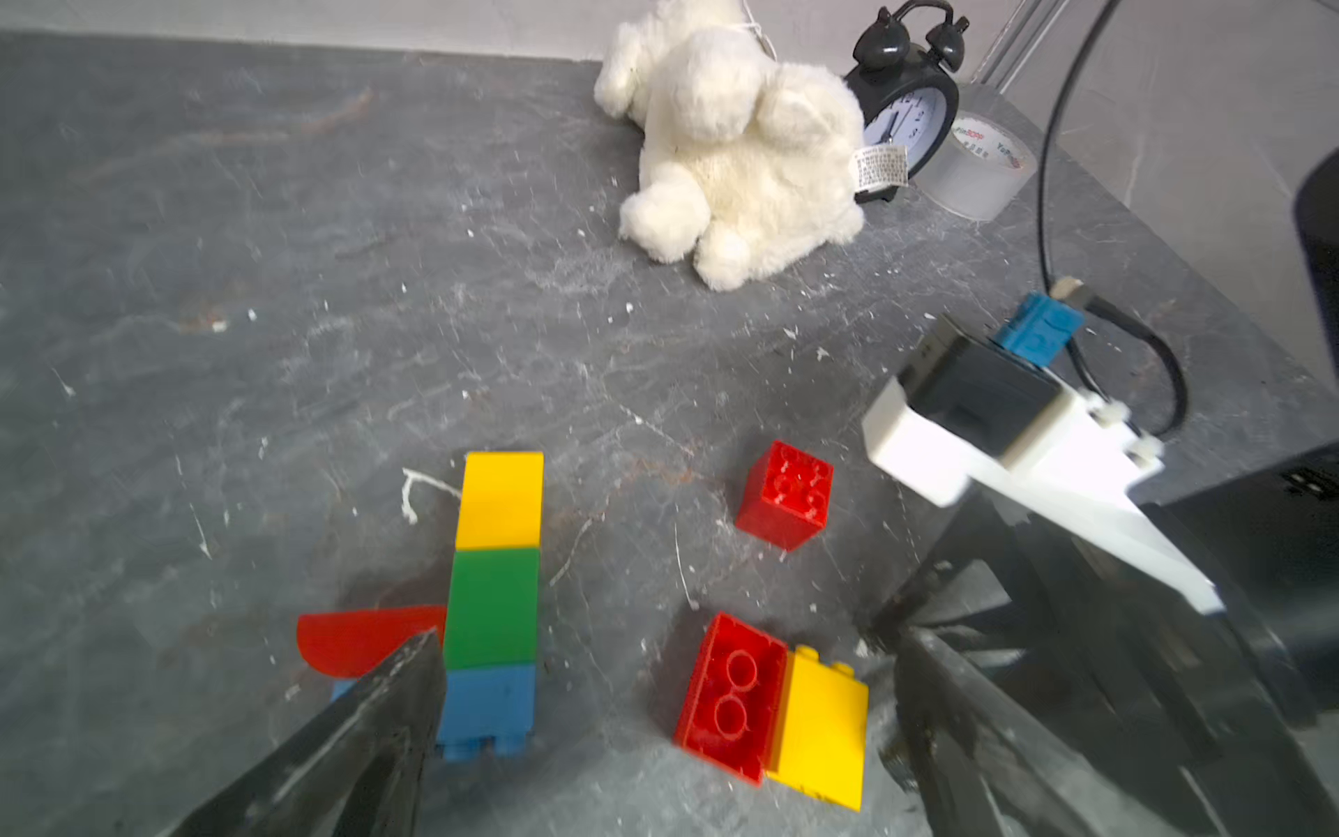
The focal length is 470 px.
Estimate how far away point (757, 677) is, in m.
0.189
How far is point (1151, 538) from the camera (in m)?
0.140
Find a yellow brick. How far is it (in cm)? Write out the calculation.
Pixel: (816, 759)
Edges: (777, 718), (864, 735)
Size in the image = √((864 - 777)² + (735 - 718)²) = 89 px
True size ≈ 3.5 cm
Depth = focal length × true size / size in the image = 470 × 3.5 / 89 = 18.5 cm
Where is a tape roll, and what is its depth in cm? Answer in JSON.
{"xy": [978, 169], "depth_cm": 42.0}
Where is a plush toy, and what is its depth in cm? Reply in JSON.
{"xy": [750, 126], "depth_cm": 26.9}
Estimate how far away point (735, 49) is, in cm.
24.0
